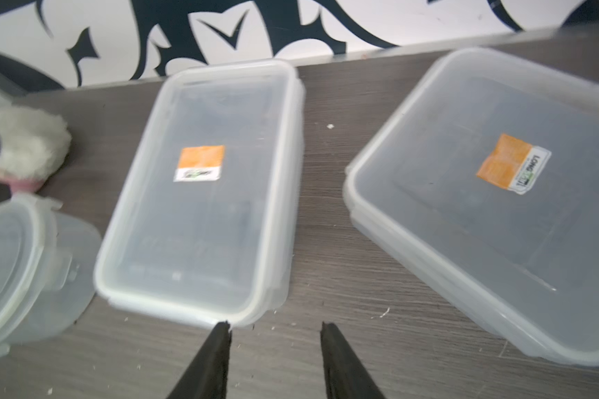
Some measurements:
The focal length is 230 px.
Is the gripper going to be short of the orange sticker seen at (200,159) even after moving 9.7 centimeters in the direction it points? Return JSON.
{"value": true}
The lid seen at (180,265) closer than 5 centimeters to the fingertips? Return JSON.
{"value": false}
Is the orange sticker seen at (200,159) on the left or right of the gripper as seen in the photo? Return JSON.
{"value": "left"}
